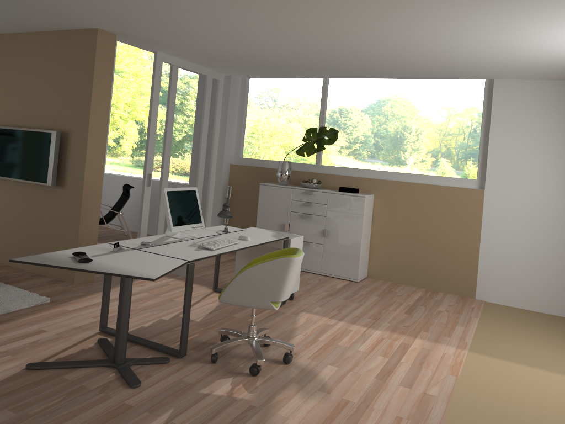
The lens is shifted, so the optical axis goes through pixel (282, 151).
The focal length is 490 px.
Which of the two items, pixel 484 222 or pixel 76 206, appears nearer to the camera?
pixel 76 206

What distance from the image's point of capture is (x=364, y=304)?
203 inches

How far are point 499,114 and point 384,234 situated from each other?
6.66 ft

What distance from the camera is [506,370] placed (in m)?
3.73

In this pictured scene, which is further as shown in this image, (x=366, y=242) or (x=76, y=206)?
(x=366, y=242)

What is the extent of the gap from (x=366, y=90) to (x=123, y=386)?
15.7ft

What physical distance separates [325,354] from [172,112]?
3723 mm

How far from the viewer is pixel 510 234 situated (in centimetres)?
565

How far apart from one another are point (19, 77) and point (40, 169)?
1190 mm

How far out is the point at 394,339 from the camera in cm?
418

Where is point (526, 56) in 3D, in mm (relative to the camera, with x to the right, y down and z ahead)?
(2296, -898, 4577)

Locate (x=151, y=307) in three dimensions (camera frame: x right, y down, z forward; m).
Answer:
(-1.20, 1.42, 4.44)

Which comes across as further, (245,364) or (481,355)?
(481,355)

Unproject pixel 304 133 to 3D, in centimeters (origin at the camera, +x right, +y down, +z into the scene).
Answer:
(31, -26, 702)

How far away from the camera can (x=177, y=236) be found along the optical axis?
14.0 feet

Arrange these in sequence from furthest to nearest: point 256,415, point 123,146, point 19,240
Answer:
point 123,146
point 19,240
point 256,415

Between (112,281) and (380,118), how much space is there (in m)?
3.86

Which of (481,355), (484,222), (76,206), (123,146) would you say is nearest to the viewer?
(481,355)

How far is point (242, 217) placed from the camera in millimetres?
7285

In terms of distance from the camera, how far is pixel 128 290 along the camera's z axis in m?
3.23

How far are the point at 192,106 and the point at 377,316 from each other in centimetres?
364

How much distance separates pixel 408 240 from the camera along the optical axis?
617 centimetres

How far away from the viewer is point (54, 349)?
3.39 m
